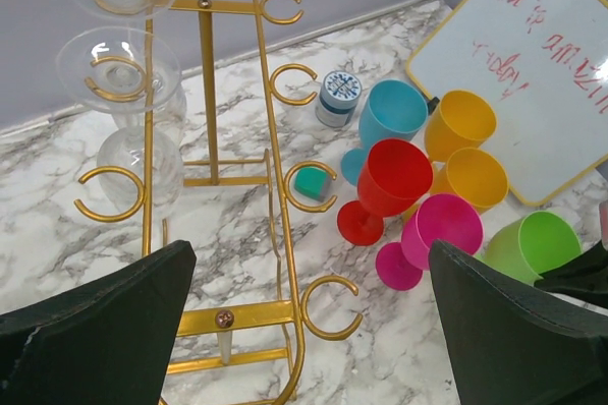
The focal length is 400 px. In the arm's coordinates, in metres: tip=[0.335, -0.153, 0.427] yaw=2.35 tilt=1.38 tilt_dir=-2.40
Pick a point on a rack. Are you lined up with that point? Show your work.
Rack: at (283, 311)
Spot straight below the gripper: (285, 302)
Gap right in the picture ≈ -0.001 m
Gap up in the picture ≈ -0.005 m
Picture right, in the arm's axes = (cos(yaw), sin(yaw)) = (cos(2.35), sin(2.35)) = (-0.703, 0.711)
Picture up, in the arm's axes = (-sin(yaw), cos(yaw)) = (-0.711, -0.703)
Move = gap right · picture right + gap up · picture up = -0.001 · (-0.703, 0.711) + (-0.005) · (-0.711, -0.703) = (0.004, 0.003) m
Target = tip + move = (0.335, -0.153) + (0.004, 0.003) = (0.339, -0.150) m
Distance to move = √(0.004² + 0.003²) = 0.005 m
Lined up (within 0.02 m)? 0.005 < 0.02, so yes
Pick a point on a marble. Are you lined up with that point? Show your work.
Marble: at (381, 383)
Spot straight below the gripper: (285, 302)
Gap right in the picture ≈ 0.168 m
Gap up in the picture ≈ -0.017 m
Picture right, in the arm's axes = (cos(yaw), sin(yaw)) = (cos(2.35), sin(2.35)) = (-0.703, 0.711)
Picture up, in the arm's axes = (-sin(yaw), cos(yaw)) = (-0.711, -0.703)
Move = gap right · picture right + gap up · picture up = 0.168 · (-0.703, 0.711) + (-0.017) · (-0.711, -0.703) = (-0.106, 0.131) m
Target = tip + move = (0.335, -0.153) + (-0.106, 0.131) = (0.229, -0.022) m
Distance to move = √((-0.106)² + 0.131²) = 0.169 m
Lined up (within 0.02 m)? 0.169 ≥ 0.02, so no
